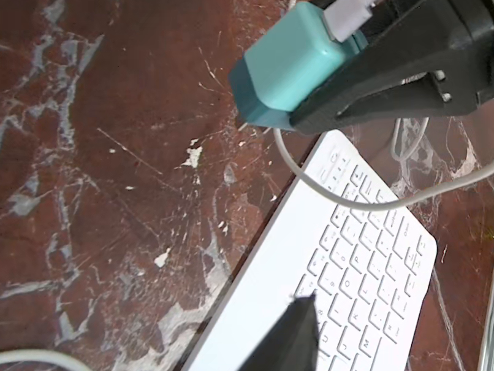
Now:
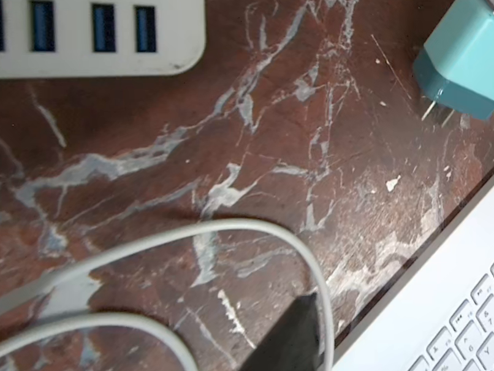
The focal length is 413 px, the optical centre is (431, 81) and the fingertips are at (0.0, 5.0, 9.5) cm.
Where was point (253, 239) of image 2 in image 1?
out of view
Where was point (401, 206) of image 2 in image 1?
[178, 276]
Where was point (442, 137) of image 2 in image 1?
[208, 197]
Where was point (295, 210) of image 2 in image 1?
[43, 326]
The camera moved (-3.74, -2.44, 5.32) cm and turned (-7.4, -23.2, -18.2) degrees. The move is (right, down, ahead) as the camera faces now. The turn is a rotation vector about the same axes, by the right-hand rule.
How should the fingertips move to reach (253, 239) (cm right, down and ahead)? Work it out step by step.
Match in image 1: out of view, so can't triangulate
Depth by eye ≈ 16.2 cm
Right of the camera ≈ -7.0 cm
Down from the camera ≈ 5.8 cm
Offset = (right, down, depth) - fingertips = (-7.0, 5.8, 16.2) - (0.0, 5.0, 9.5) = (-7.0, 0.8, 6.7) cm
Would the fingertips close on that exact spot? no
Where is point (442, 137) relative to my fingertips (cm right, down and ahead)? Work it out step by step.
Match in image 1: (208, 197)
Lens distortion: small
Corrected for the turn = (208, 197) rotated by (7.4, 23.2, 18.2) degrees = (381, 91)
Disparity in x = 381 - 442 = -61 px
Pixels from centre = 381 - 431 = -50 px
Depth = (focal length × move right - pixels from centre × move ahead) / disparity = (413 × (-3.74) - (-50) × 5.32) / (-61) = (-1544.62 - (-266)) / (-61) = -1278.62 / (-61) = 21.0 cm
Right of the camera ≈ 0.6 cm
Down from the camera ≈ 2.6 cm
Offset = (right, down, depth) - fingertips = (0.6, 2.6, 21.0) - (0.0, 5.0, 9.5) = (0.6, -2.4, 11.5) cm
Would the fingertips close on that exact spot? no
